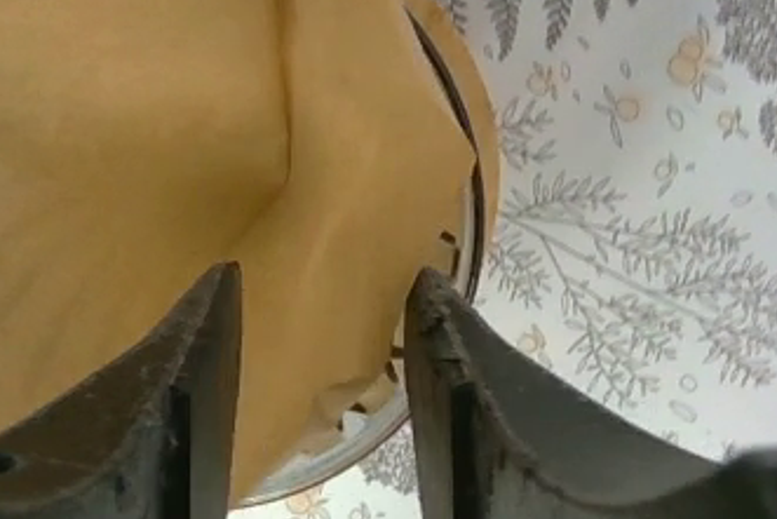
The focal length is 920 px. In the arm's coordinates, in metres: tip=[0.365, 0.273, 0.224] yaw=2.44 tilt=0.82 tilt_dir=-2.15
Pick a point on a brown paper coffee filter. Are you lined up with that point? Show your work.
Brown paper coffee filter: at (120, 118)
Spot straight below the gripper: (320, 287)
Gap right in the image ≈ -0.039 m
Gap up in the image ≈ 0.027 m
Image right, in the arm's axes = (cos(yaw), sin(yaw)) = (cos(2.44), sin(2.44)) = (-0.764, 0.645)
Image up, in the arm's axes = (-sin(yaw), cos(yaw)) = (-0.645, -0.764)
Move = gap right * image right + gap up * image up = -0.039 * (-0.764, 0.645) + 0.027 * (-0.645, -0.764) = (0.012, -0.046) m
New position = tip + move = (0.365, 0.273) + (0.012, -0.046) = (0.377, 0.227) m
Length of the move = sqrt(0.012^2 + (-0.046)^2) = 0.048 m
Lined up (within 0.02 m)? 0.048 >= 0.02, so no
